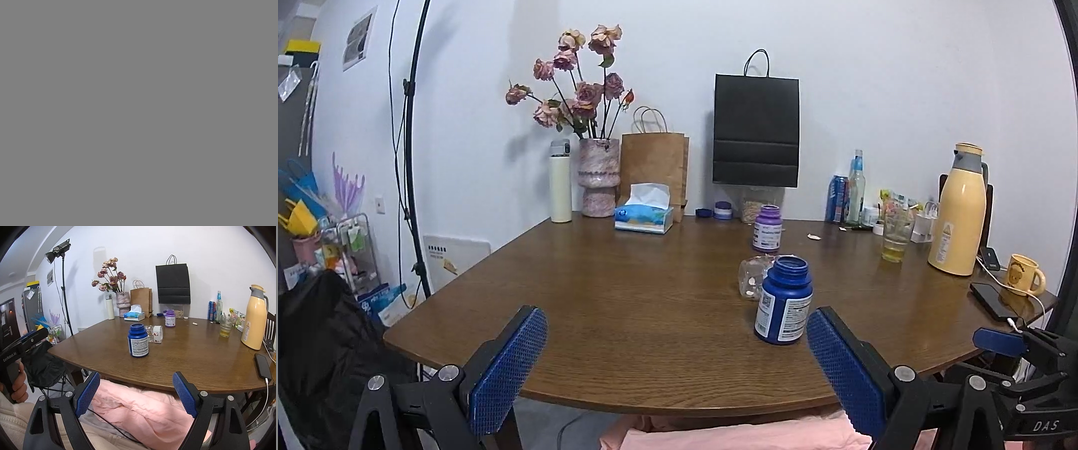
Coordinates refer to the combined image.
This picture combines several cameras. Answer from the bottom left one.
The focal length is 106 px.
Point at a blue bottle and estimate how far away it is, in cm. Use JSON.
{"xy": [138, 341], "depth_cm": 31.4}
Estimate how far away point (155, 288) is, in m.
0.849
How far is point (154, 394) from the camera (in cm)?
24.1
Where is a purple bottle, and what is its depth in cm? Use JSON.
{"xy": [170, 318], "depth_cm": 57.3}
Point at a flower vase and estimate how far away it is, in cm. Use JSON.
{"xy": [123, 301], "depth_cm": 90.5}
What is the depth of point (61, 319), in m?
1.597
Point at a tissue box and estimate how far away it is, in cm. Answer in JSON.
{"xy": [134, 315], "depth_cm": 77.3}
